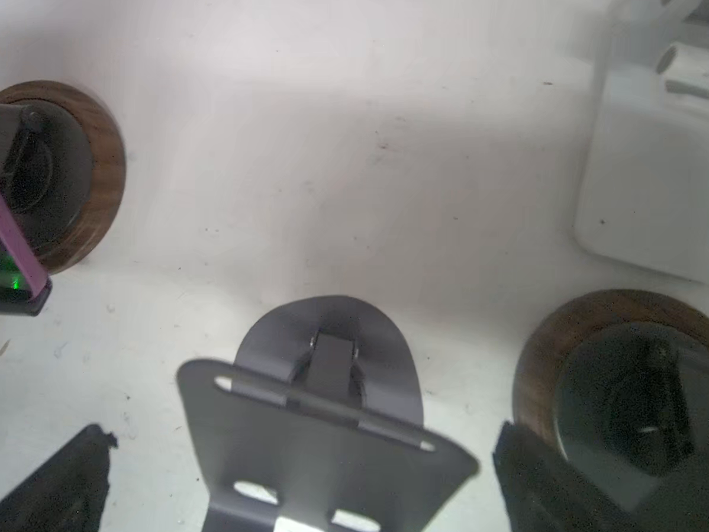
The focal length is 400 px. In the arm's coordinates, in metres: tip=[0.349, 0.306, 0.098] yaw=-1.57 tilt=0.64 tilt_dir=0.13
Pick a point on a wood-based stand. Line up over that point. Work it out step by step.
Wood-based stand: at (104, 162)
Spot straight below the gripper: (307, 445)
Error right in the image ≈ -0.108 m
Error up in the image ≈ 0.092 m
Image right, in the arm's axes = (cos(yaw), sin(yaw)) = (cos(-1.57), sin(-1.57)) = (0.001, -1.000)
Image up, in the arm's axes = (-sin(yaw), cos(yaw)) = (1.000, 0.001)
Move = error right × image right + error up × image up = -0.108 × (0.001, -1.000) + 0.092 × (1.000, 0.001) = (0.092, 0.108) m
New position = tip + move = (0.349, 0.306) + (0.092, 0.108) = (0.441, 0.414) m
Distance to move = √(0.092² + 0.108²) = 0.142 m
Lined up already (within 0.02 m)? 0.142 ≥ 0.02, so no
